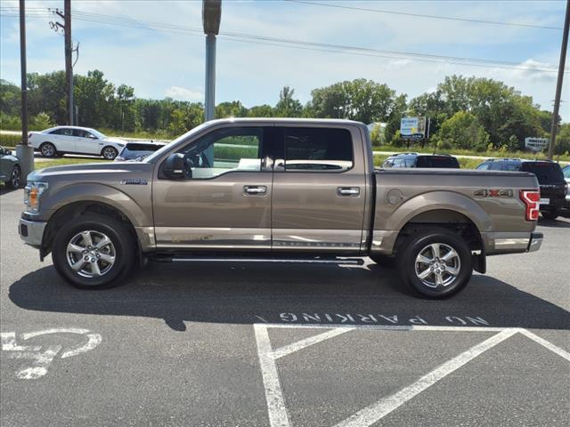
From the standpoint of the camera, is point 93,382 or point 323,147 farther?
point 323,147

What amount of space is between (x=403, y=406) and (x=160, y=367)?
1765 mm

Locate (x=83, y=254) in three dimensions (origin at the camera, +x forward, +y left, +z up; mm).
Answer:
(5473, 2236, -459)

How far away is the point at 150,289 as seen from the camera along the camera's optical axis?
562cm

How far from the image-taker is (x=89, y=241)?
5.46 metres

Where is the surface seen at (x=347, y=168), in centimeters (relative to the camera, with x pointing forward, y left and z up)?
(546, -69, 50)

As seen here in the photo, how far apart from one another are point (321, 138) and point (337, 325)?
2112 millimetres

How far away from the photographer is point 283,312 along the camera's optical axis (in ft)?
16.4

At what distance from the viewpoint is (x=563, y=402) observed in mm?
3314

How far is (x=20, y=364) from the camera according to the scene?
367 centimetres

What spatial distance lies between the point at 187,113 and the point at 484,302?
2887 inches

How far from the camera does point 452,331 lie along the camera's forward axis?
464 centimetres

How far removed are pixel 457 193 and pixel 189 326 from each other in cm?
320

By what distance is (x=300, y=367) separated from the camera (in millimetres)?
3752

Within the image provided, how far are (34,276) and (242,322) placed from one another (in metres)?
3.01

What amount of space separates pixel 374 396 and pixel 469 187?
117 inches

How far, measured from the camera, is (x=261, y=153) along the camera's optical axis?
5.51 metres

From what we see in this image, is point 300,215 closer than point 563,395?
No

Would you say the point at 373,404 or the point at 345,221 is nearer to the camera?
the point at 373,404

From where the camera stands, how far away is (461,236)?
5.90 meters

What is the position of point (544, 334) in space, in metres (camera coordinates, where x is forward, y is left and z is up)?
(4.65, -2.45, -1.14)
